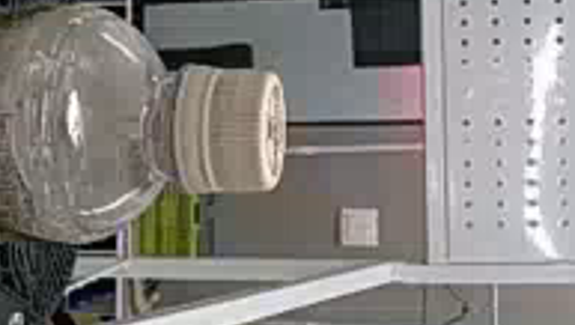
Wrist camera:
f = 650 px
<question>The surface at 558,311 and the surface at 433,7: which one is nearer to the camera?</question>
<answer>surface at 433,7</answer>
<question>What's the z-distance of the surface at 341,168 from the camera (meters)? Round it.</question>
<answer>2.2</answer>
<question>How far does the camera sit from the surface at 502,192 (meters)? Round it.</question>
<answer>0.5</answer>
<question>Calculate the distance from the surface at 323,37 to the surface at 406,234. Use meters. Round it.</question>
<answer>0.7</answer>
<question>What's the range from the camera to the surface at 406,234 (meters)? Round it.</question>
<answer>2.1</answer>
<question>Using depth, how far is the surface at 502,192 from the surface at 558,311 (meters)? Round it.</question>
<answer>1.8</answer>
